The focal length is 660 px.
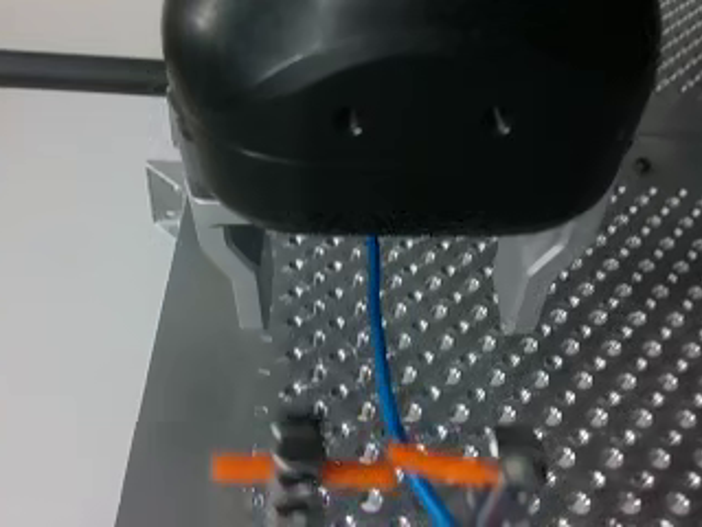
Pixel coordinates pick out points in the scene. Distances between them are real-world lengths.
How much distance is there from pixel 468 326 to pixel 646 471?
0.098m

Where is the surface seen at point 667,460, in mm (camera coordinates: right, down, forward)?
(131, 81, 276)

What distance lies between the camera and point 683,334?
0.331 m

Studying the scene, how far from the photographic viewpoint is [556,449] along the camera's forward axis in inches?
10.81

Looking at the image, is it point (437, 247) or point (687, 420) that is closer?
point (687, 420)

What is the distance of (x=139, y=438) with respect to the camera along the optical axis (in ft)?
0.859

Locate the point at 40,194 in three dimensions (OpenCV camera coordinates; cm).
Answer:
(-18.2, -4.1, 39.1)

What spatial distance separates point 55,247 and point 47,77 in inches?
9.44

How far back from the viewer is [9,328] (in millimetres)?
306

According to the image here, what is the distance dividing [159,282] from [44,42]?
32.7 centimetres

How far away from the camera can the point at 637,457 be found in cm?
27.5

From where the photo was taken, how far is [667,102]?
1.687ft

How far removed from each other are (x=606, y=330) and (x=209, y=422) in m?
0.195

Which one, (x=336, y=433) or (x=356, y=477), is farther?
(x=336, y=433)

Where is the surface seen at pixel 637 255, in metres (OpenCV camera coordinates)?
(0.159, -0.004, 0.374)

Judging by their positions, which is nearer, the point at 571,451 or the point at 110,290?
the point at 571,451

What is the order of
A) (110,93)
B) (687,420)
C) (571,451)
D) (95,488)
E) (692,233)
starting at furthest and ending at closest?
(110,93) → (692,233) → (687,420) → (571,451) → (95,488)

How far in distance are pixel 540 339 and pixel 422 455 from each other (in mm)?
253

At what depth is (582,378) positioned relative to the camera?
30.4 centimetres

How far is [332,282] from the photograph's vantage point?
1.105 ft

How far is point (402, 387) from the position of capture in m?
0.291

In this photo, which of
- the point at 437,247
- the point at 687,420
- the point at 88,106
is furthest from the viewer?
the point at 88,106

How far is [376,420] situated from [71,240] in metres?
0.197
